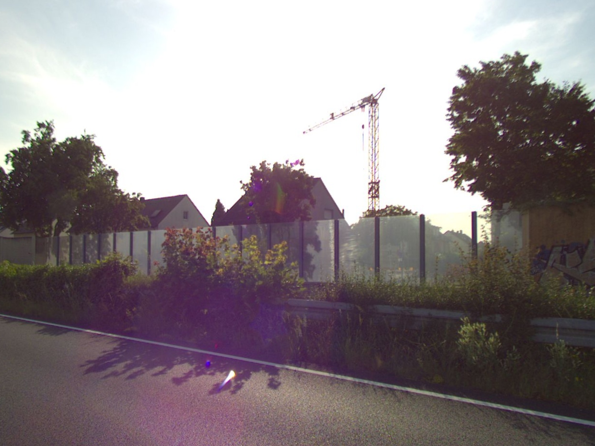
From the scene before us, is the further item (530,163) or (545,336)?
(530,163)

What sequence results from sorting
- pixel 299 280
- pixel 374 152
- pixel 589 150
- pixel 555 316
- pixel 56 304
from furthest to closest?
pixel 374 152 → pixel 589 150 → pixel 56 304 → pixel 299 280 → pixel 555 316

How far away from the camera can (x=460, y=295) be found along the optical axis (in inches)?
263

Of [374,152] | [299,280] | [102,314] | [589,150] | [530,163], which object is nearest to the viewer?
[299,280]

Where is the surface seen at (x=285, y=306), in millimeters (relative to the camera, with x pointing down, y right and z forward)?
(1370, -227, 8026)

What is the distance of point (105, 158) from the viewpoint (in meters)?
46.8

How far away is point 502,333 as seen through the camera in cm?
601

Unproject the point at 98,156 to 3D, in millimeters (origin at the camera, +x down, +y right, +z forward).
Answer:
(-6596, -20172, 46657)

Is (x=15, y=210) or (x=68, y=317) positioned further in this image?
(x=15, y=210)

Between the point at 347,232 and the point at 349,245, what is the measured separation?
6.47 feet

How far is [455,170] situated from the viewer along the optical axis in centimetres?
2216

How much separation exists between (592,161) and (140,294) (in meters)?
17.9

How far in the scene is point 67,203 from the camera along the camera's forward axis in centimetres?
3675

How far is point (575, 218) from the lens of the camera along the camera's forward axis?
1676 centimetres

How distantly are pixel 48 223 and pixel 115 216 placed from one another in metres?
11.4

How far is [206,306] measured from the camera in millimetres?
8982

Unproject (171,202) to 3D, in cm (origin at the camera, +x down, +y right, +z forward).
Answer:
(-278, -1750, 6490)

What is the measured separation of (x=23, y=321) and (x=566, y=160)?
2050 cm

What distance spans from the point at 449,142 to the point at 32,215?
40.0 metres

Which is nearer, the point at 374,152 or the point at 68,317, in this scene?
the point at 68,317

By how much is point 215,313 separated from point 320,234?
49.0 meters

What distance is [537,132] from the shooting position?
20.2 meters

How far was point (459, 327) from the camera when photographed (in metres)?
6.37
